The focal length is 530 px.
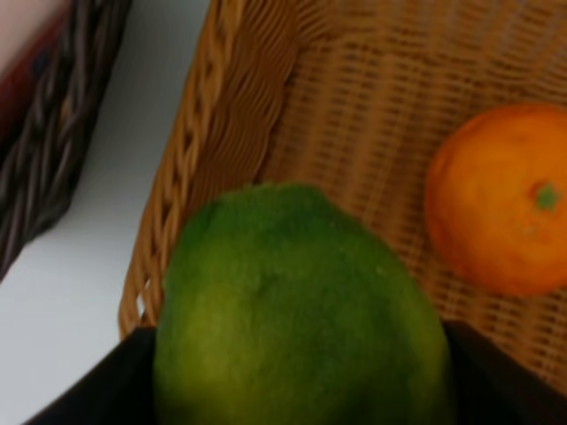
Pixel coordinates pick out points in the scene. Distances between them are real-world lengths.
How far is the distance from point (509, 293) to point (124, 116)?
7.74 inches

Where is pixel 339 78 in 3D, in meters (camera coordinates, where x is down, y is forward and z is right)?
(-0.066, 0.257, 0.028)

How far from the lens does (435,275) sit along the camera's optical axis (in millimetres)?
252

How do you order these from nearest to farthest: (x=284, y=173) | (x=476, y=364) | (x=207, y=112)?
(x=476, y=364)
(x=207, y=112)
(x=284, y=173)

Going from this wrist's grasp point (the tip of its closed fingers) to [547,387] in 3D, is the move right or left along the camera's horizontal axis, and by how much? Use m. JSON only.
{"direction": "right", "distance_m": 0.040}

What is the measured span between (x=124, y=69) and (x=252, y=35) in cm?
9.0

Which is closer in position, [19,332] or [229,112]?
[229,112]

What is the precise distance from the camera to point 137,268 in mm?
198

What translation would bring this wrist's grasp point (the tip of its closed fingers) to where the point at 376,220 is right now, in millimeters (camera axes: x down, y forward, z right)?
(-29, 134, 40)

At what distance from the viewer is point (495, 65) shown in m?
0.249

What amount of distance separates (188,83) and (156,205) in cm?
4.7

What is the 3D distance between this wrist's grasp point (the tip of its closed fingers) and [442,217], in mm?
117

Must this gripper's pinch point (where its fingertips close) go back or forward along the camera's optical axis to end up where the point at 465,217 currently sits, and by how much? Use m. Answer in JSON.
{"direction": "forward", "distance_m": 0.086}

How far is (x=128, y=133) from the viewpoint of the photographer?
27.0 centimetres

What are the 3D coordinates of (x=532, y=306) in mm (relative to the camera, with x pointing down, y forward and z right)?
(42, 250, 116)

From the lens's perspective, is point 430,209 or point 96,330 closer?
point 430,209

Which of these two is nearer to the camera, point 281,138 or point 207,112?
point 207,112

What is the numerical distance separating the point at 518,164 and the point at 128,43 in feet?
0.630

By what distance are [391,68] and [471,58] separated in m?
0.036

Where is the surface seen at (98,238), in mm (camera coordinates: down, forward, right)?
(11, 269, -92)

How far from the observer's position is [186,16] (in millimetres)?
269

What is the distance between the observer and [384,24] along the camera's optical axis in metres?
0.245

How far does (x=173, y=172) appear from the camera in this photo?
197mm

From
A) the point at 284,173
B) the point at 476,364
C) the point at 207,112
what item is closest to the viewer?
the point at 476,364

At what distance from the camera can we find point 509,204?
0.650 feet

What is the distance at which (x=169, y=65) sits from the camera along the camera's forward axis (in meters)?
0.270

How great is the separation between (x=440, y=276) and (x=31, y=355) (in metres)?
0.201
